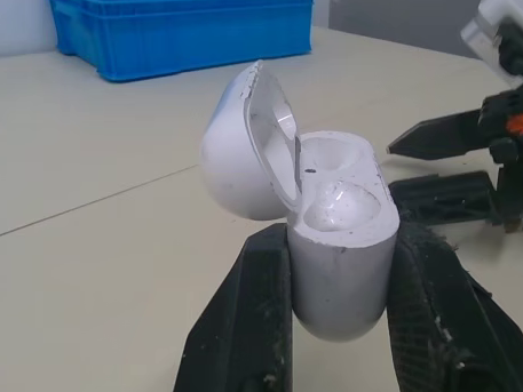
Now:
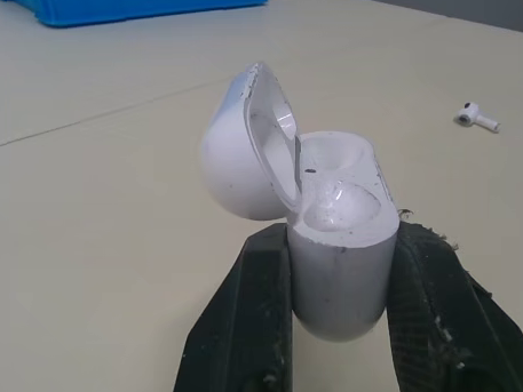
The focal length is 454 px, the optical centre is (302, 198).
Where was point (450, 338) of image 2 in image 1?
on the gripper
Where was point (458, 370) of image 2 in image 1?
on the gripper
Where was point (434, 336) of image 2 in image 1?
on the gripper
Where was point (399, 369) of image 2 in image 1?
on the gripper
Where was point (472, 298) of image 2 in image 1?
on the gripper
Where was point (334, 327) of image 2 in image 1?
on the gripper
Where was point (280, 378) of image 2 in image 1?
on the gripper
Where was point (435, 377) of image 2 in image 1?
on the gripper
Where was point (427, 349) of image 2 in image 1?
on the gripper
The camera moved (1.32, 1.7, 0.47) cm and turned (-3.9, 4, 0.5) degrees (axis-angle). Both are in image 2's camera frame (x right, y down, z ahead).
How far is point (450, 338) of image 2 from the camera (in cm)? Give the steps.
In image 1: it moves with the camera, so can't triangulate
Depth ≈ 6.2 cm
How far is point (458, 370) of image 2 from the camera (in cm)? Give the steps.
In image 1: it moves with the camera, so can't triangulate
Depth ≈ 6.0 cm
